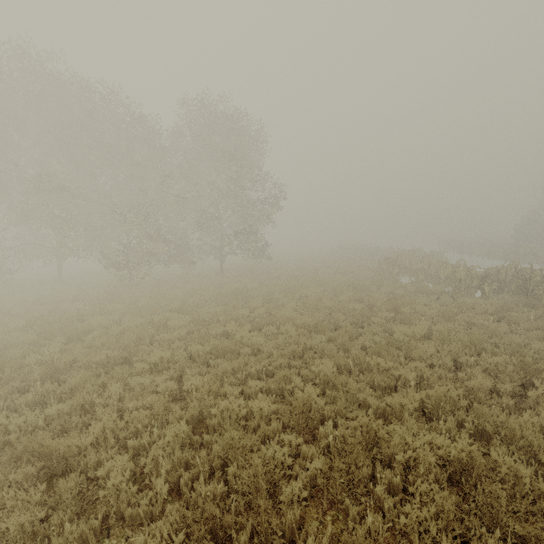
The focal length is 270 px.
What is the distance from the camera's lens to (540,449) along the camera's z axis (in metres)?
4.14

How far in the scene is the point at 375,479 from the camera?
4.15 m

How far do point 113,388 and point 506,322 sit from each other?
45.3 ft

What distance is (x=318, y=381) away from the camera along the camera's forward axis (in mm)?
6402

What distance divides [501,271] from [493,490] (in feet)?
50.2

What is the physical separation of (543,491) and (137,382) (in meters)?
7.32

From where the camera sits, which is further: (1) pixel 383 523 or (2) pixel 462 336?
(2) pixel 462 336

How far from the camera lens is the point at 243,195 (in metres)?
21.8

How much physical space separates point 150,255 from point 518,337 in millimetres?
20418

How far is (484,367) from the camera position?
704 centimetres

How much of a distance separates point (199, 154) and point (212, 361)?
55.5 feet

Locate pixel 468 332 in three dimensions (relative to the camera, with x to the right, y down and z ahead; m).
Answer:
(6.20, 1.91, 8.57)

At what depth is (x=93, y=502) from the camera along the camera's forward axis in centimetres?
405

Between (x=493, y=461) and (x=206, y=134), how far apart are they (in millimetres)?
19967

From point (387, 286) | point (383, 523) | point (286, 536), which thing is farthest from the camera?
point (387, 286)

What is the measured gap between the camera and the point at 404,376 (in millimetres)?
6348

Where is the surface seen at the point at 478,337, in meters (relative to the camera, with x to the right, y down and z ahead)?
(6.10, 1.95, 8.05)

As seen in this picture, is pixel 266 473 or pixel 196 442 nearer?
pixel 266 473

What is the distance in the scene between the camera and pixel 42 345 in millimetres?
9578

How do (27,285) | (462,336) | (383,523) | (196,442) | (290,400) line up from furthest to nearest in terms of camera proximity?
(27,285)
(462,336)
(290,400)
(196,442)
(383,523)

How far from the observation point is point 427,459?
4.11 meters

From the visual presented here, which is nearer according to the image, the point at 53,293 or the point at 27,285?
the point at 53,293

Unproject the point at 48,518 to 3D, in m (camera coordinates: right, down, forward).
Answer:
(-3.16, 3.49, 3.84)
